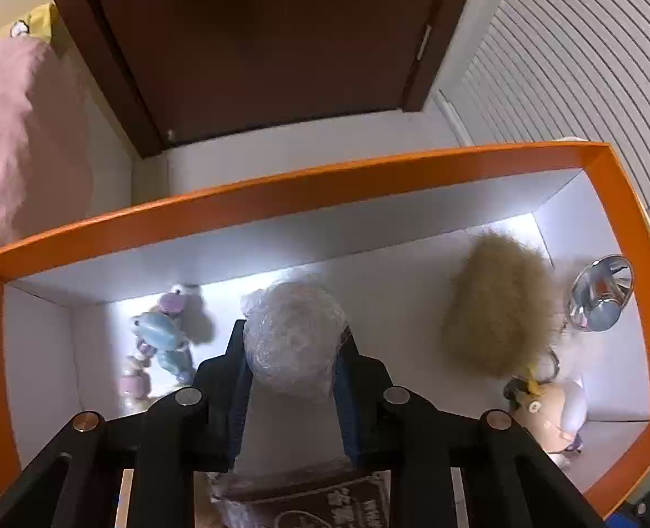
which is deeper the plastic-wrapped ball near [294, 345] or the orange box near [268, 195]
Answer:
the plastic-wrapped ball
which is deeper pixel [384, 58] or pixel [161, 392]
Answer:
pixel [384, 58]
which is deeper pixel [205, 382] or pixel [28, 95]
Answer:
pixel [28, 95]
which is deeper pixel [186, 480] or pixel [175, 330]
Answer:
pixel [175, 330]
